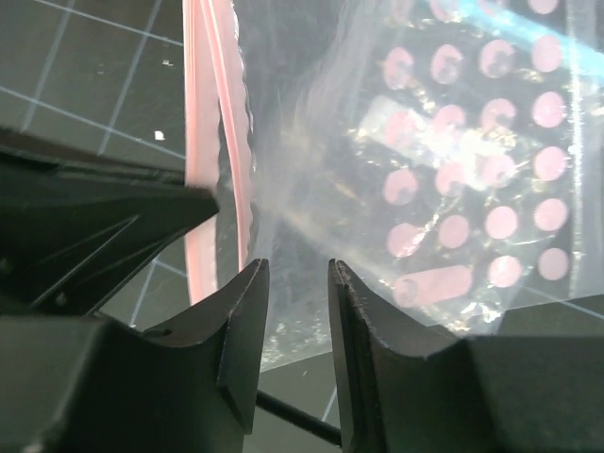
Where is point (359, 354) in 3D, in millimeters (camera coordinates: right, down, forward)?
(12, 27, 79)

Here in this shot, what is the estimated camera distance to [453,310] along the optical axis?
1.037 ft

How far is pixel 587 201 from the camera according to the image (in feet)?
0.986

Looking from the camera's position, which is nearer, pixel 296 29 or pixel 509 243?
pixel 509 243

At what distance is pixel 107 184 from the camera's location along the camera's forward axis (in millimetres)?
130

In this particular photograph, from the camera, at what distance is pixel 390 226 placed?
0.329 metres

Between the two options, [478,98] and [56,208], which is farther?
[478,98]

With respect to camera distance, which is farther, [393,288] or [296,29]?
[296,29]

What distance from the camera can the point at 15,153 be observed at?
4.47 inches

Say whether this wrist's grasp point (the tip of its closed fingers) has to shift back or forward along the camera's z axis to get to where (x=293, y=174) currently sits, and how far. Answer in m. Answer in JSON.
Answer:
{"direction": "forward", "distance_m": 0.199}

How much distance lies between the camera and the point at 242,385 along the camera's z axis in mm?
94

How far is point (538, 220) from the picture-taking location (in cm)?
30.7

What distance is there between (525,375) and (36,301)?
0.147 m

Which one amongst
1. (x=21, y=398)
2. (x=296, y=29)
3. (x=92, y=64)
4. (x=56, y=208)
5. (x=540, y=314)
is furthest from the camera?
(x=92, y=64)

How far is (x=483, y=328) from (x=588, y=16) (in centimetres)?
27.7

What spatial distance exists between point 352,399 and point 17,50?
0.530m

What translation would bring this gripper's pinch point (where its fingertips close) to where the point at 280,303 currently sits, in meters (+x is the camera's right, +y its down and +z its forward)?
(-0.018, 0.054, 0.195)

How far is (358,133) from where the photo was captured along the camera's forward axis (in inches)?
13.33

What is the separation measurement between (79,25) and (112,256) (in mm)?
384

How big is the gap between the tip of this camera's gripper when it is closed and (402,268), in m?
0.199

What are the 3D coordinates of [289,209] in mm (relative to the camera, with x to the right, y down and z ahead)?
(-13, -15, 347)

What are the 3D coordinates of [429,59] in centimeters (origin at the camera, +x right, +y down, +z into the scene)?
(11.4, -15.0, 33.1)

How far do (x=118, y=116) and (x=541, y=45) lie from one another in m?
0.408

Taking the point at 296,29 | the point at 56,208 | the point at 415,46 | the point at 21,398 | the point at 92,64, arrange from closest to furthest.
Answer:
the point at 21,398 < the point at 56,208 < the point at 415,46 < the point at 296,29 < the point at 92,64

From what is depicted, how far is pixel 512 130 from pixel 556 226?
88 mm

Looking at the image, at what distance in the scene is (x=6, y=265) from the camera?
0.402 ft

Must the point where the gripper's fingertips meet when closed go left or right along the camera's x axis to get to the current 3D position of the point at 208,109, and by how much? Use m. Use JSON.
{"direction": "left", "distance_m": 0.033}
